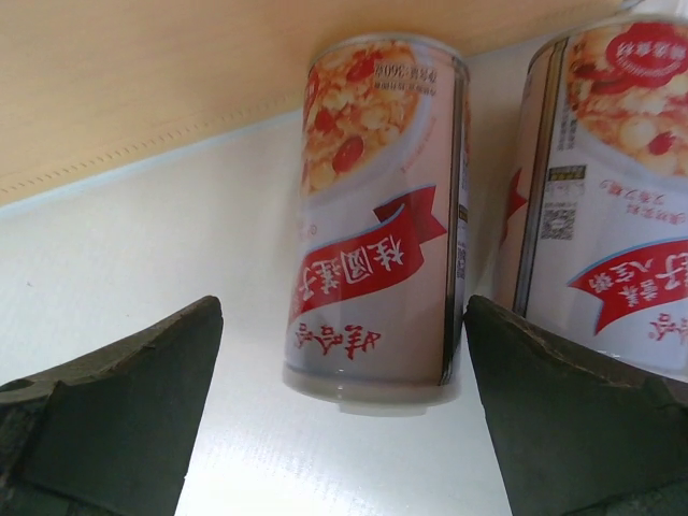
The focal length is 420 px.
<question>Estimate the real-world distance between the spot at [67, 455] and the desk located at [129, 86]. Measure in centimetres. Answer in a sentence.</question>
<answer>Taking depth into account, the spot at [67, 455] and the desk located at [129, 86] are 12.0 centimetres apart.</answer>
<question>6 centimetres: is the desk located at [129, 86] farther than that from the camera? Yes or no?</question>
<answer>Yes</answer>
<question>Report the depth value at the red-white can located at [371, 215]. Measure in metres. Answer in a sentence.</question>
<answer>The z-distance from the camera to the red-white can located at [371, 215] is 0.132 metres.</answer>
